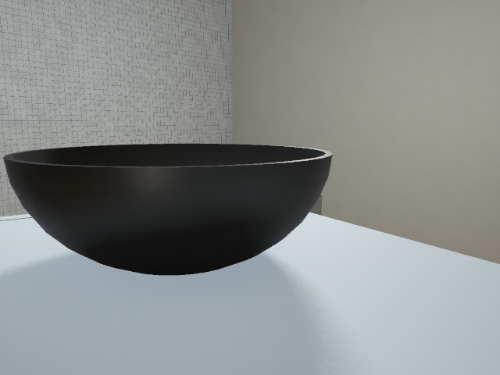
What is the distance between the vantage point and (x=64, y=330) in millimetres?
129

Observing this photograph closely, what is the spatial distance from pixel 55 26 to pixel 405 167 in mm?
2449

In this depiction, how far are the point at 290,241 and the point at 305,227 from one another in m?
0.031

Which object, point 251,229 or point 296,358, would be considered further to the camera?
point 251,229

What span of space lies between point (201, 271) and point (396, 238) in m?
0.116

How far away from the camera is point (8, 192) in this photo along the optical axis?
246.9 cm

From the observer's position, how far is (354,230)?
24.8cm

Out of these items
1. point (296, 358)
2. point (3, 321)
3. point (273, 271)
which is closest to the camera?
point (296, 358)

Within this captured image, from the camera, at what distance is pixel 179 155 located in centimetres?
26.4

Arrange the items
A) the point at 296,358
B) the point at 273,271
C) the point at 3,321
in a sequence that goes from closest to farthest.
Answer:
the point at 296,358, the point at 3,321, the point at 273,271

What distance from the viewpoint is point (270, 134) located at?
369.8 cm

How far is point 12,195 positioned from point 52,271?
104.12 inches

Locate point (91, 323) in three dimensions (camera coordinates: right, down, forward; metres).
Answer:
(-0.049, 0.042, 0.134)

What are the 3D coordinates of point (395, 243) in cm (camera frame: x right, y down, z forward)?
(7.5, 2.9, 22.3)

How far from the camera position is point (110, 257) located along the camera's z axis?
0.505 feet

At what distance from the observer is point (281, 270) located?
7.16 inches

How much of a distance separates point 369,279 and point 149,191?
0.095 m

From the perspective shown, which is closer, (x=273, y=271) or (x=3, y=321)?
(x=3, y=321)

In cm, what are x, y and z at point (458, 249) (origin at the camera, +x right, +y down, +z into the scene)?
(139.0, 41.3, 286.4)

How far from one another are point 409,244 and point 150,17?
10.717 feet

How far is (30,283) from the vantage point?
167mm

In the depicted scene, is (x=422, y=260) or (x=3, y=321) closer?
(x=3, y=321)

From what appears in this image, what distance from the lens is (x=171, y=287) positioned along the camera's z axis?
6.44 inches
